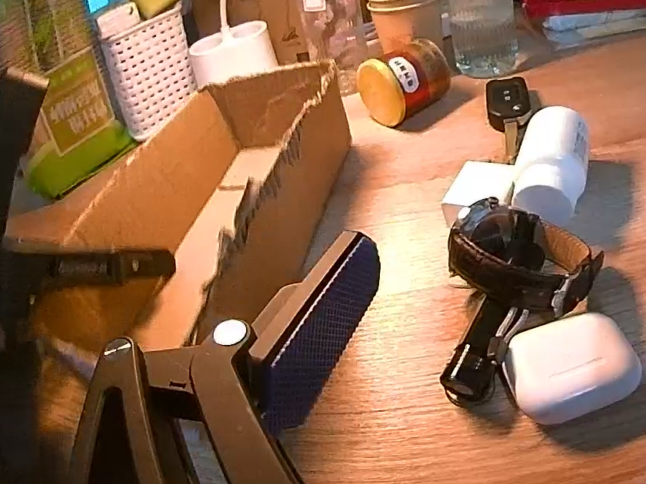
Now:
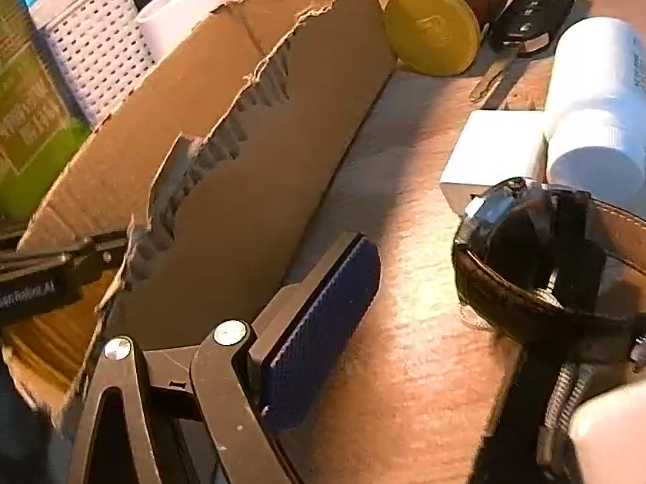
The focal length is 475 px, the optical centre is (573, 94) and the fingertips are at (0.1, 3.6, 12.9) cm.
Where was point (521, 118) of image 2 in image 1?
[499, 168]
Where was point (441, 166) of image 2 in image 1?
[442, 194]
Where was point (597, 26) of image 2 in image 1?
[555, 112]
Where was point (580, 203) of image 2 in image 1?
[531, 221]
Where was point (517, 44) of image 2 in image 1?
[498, 120]
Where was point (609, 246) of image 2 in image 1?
[548, 251]
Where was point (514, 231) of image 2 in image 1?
[488, 231]
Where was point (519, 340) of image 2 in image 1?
[484, 292]
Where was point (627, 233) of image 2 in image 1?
[560, 242]
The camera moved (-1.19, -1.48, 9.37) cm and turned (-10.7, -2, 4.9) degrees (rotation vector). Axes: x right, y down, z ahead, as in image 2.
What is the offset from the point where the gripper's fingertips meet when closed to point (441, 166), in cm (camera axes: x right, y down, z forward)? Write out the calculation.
In image 1: (442, 194)
Lens distortion: too large to triangulate
Estimated depth ~ 20.6 cm
Right of the camera ~ -5.9 cm
Down from the camera ~ 3.2 cm
From the fingertips = (right, down, depth) - fingertips = (-5.9, 3.2, 20.6) - (0.1, 3.6, 12.9) = (-6.0, -0.4, 7.7) cm
Between the fingers? no
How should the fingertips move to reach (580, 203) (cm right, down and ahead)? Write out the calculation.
In image 1: (531, 221)
Lens distortion: small
With the camera's turn undone = (531, 221) rotated by (10.7, 2, -4.9) degrees = (556, 132)
Disparity in y = 132 - 203 = -71 px
Pixels from centre = 132 - 94 = 38 px
Depth = (focal length * move down - pixels from centre * move ahead) / disparity = (475 * (-1.48) - 38 * 9.37) / (-71) = (-703 - 356.06) / (-71) = -1059.06 / (-71) = 14.9 cm
Right of the camera = (x - centre x) * depth / focal length = (580 - 573) * 14.9 / 475 = 0.2 cm
Down from the camera = (y - centre y) * depth / focal length = (203 - 94) * 14.9 / 475 = 3.4 cm
From the fingertips = (right, down, depth) - fingertips = (0.2, 3.4, 14.9) - (0.1, 3.6, 12.9) = (0.1, -0.2, 2.0) cm
Between the fingers? no
